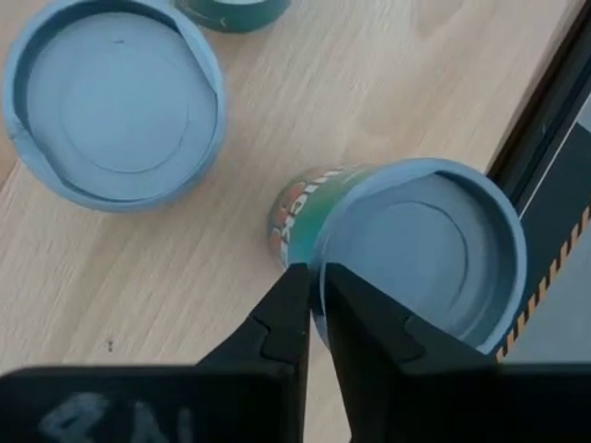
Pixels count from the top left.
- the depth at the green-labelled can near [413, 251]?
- Roughly 12.2 cm
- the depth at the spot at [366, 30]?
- Roughly 17.5 cm
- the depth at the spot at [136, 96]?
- Roughly 10.9 cm
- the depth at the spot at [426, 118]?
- Roughly 18.6 cm
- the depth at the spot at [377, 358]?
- Roughly 6.8 cm
